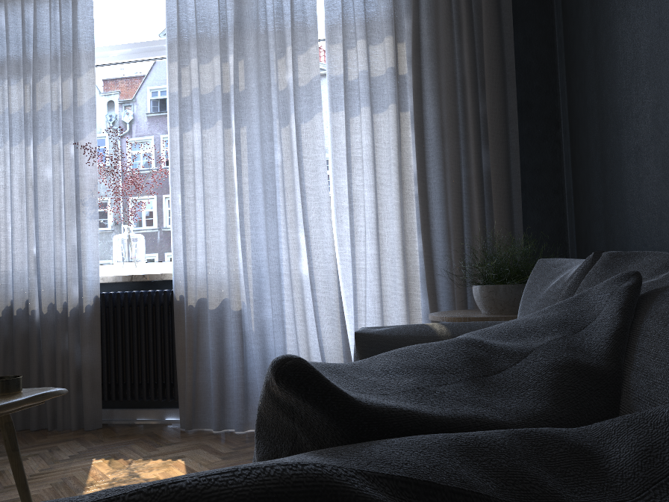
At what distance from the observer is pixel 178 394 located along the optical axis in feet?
11.6

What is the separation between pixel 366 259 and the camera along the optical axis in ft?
11.0

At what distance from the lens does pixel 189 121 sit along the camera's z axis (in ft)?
11.5

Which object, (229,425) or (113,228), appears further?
(113,228)

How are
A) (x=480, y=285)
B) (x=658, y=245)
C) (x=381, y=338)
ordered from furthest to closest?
(x=480, y=285), (x=381, y=338), (x=658, y=245)

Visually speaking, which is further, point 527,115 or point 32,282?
point 32,282

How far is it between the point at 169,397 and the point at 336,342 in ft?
3.23

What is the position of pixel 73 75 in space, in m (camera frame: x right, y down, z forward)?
(-1.45, -0.97, 3.66)

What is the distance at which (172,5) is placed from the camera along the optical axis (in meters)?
3.60

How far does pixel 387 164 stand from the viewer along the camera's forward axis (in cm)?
332

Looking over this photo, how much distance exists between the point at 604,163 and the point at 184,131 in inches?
83.2

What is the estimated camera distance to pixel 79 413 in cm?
363

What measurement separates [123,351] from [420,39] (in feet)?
7.52

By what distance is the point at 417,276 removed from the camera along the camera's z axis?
3.26 meters

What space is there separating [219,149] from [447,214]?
4.11ft

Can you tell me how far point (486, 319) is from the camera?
2.32 meters

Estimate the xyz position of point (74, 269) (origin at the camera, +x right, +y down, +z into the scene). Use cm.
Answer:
(-143, 10, 364)

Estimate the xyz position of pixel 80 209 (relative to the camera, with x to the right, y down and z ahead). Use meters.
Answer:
(-1.39, -0.23, 3.63)

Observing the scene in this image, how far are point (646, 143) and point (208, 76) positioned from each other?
7.68 feet

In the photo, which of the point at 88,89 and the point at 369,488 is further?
the point at 88,89

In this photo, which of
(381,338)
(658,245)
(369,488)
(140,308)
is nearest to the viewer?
(369,488)

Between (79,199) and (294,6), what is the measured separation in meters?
1.56

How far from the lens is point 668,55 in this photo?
1.65m
